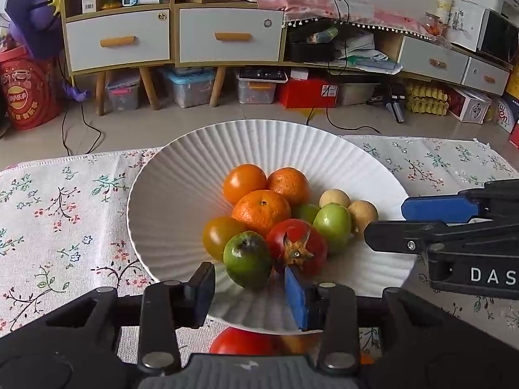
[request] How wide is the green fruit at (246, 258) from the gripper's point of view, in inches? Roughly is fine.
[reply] 1 in
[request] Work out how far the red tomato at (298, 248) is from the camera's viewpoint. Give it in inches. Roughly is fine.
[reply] 7 in
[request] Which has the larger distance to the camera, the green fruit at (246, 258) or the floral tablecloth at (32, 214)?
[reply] the floral tablecloth
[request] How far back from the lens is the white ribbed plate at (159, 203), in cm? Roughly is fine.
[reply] 22 cm
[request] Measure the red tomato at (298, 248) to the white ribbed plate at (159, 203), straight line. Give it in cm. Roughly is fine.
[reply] 11 cm
